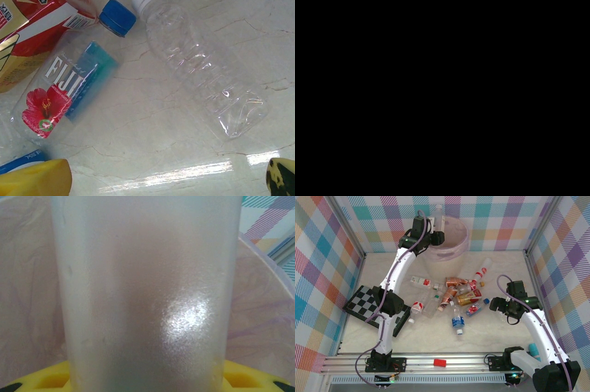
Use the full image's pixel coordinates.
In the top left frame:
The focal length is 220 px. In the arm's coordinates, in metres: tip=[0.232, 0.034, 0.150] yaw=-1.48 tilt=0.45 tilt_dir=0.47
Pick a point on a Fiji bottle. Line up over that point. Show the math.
Fiji bottle: pixel (67, 92)
Spot straight below the gripper: (191, 115)
Offset right in the picture: about -0.108 m
Offset up in the picture: about 0.028 m
Picture right, in the arm's axes = (cos(yaw), sin(yaw)) = (cos(-1.48), sin(-1.48)) = (0.091, -0.996)
Picture up, in the arm's axes = (-sin(yaw), cos(yaw)) = (0.996, 0.091)
Move = offset right * picture right + offset up * picture up = -0.108 * (0.091, -0.996) + 0.028 * (0.996, 0.091) = (0.018, 0.110) m
New position = tip + move = (0.232, 0.034) + (0.018, 0.110) = (0.250, 0.144) m
Length of the move = sqrt(0.018^2 + 0.110^2) = 0.111 m
Lined up before moving (within 0.02 m)? 0.111 >= 0.02, so no
